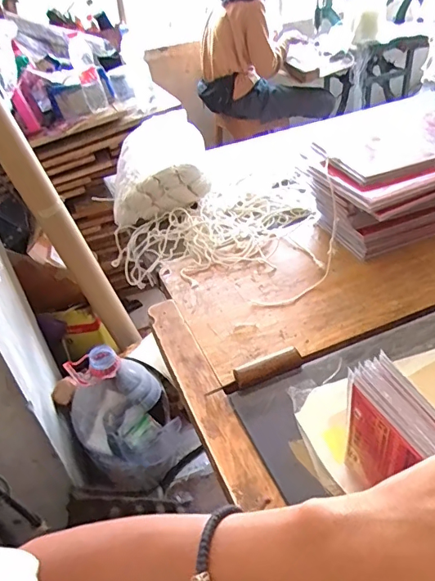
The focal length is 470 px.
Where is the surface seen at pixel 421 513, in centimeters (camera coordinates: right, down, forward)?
(9.6, 10.5, 22.0)

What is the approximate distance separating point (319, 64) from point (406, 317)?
229.6 centimetres

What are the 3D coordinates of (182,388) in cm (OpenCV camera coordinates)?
(-3.3, 9.3, 44.4)

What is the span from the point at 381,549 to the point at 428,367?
25.3cm

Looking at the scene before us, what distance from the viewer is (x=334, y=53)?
243.1 cm

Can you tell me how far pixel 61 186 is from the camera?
152.0cm

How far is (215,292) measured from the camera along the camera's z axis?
0.56 m

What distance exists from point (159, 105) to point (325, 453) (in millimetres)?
1504

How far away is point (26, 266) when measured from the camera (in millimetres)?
1297

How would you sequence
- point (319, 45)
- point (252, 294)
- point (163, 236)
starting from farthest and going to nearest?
point (319, 45)
point (163, 236)
point (252, 294)

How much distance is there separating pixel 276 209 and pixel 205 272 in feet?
0.60

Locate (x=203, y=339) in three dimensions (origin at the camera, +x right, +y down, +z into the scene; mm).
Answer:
(-15, 51, 494)

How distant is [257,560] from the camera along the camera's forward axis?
0.25 metres

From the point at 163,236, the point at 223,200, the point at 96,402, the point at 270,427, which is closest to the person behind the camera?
the point at 270,427

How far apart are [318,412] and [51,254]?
1167 mm

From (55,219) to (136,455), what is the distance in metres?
0.65

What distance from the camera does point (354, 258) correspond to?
1.910 ft

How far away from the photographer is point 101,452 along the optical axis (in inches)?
46.16

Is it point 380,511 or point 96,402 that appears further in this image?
point 96,402

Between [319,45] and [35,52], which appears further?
[319,45]

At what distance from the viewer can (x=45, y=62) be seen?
170.4 centimetres

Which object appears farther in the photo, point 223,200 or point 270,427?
point 223,200

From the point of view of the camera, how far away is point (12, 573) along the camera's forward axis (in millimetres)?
304
